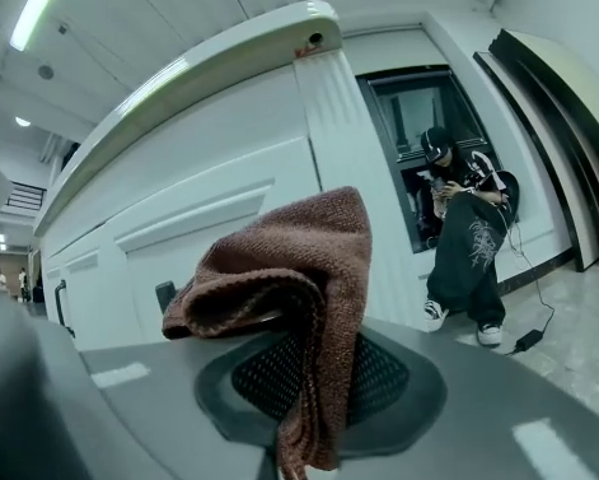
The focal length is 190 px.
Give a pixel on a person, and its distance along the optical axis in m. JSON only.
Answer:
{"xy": [468, 234], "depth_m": 0.559}

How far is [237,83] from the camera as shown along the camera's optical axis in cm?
16.3

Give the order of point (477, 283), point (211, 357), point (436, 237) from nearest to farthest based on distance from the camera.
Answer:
point (211, 357) → point (477, 283) → point (436, 237)

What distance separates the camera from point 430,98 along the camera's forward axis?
1.171 metres

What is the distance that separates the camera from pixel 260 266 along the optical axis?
87 millimetres

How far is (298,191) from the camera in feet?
0.453

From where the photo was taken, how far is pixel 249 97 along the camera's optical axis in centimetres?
15.6

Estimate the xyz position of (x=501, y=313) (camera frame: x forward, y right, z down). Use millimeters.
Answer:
(511, 806, 337)

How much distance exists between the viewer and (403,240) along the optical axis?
0.117m

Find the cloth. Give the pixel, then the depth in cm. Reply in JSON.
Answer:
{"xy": [294, 282], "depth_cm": 8.0}

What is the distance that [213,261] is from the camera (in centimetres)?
10.2

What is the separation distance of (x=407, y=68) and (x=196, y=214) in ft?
6.684

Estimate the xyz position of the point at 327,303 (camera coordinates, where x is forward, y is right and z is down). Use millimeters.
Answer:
(82, 12, 28)

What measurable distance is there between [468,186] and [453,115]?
35.84 inches

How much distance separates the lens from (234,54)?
0.132m

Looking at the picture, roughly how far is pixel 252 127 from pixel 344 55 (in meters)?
0.113

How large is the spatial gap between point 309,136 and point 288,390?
163mm

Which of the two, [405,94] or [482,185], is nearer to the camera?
[482,185]

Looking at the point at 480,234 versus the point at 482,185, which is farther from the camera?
the point at 482,185
